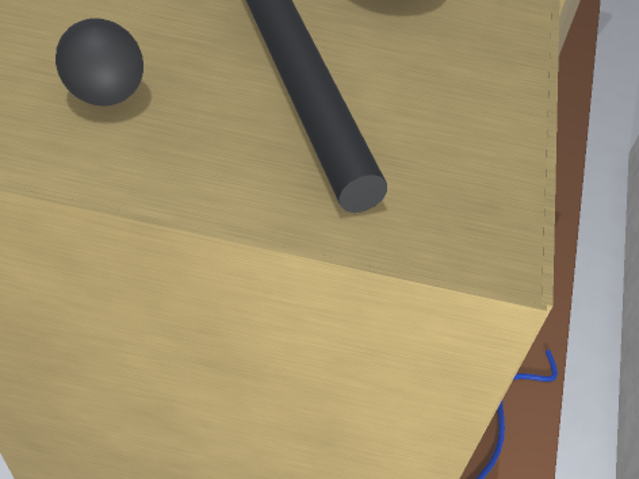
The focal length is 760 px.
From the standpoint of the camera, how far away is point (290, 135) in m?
0.410

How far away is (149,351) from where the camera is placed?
443 mm

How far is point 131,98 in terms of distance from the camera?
1.374 feet

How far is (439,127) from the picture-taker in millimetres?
426

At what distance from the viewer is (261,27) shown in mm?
448

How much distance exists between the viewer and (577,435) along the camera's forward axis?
1.657 metres

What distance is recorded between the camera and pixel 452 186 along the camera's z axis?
1.298ft

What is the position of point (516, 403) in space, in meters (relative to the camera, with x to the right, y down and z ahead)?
(0.231, 0.192, 0.871)

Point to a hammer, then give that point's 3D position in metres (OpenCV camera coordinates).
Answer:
[278, 22], at (-0.023, -0.121, 0.437)

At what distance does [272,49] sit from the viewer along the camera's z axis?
43.4 cm
